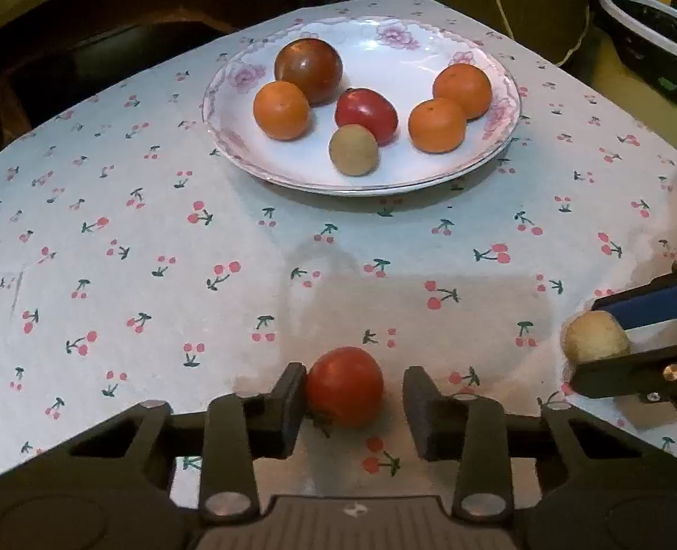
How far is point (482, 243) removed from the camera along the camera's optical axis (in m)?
0.204

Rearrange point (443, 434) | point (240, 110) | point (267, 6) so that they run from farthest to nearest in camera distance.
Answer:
point (267, 6), point (240, 110), point (443, 434)

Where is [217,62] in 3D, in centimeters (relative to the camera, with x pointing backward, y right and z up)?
(-31.5, -10.0, 17.2)

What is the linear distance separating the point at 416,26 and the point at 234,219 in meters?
0.190

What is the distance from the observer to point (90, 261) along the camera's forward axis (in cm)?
21.0

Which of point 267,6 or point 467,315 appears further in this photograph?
point 267,6

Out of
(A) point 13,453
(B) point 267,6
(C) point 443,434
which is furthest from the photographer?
(B) point 267,6

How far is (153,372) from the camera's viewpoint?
17.5 cm

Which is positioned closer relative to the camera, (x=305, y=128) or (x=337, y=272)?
(x=337, y=272)

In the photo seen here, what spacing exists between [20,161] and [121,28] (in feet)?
0.502

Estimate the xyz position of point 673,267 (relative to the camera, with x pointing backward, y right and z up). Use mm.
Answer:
(-137, 135, 3)

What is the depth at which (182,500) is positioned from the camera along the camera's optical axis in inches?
5.69

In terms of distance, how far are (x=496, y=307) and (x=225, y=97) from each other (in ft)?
0.633

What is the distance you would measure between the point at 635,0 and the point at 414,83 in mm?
609

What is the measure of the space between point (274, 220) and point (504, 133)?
0.414 ft

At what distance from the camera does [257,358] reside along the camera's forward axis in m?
0.178

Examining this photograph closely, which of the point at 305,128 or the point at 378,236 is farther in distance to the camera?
the point at 305,128

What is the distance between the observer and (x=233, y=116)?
0.780 feet

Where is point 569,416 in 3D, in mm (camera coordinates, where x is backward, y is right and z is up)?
(-88, 54, -33)

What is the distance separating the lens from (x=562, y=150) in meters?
0.239

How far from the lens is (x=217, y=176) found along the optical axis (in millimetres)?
240

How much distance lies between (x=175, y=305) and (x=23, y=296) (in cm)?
10.2

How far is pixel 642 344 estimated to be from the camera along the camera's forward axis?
166 mm
